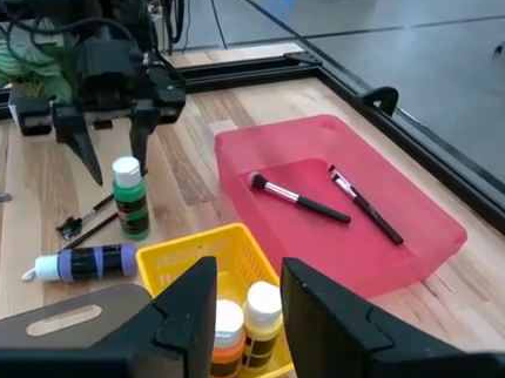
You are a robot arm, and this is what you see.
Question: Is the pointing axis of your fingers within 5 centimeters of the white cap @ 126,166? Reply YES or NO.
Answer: NO

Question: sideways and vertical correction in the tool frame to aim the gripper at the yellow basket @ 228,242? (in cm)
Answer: right: 0.3; down: 11.7

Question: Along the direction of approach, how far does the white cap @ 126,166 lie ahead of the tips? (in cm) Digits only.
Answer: 28.3

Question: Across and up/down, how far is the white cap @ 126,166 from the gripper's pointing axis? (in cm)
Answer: left: 10.1; down: 4.3

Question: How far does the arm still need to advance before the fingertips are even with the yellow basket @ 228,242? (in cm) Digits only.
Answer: 25.9

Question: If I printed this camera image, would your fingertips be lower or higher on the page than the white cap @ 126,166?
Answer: lower

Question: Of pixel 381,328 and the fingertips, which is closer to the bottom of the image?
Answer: pixel 381,328

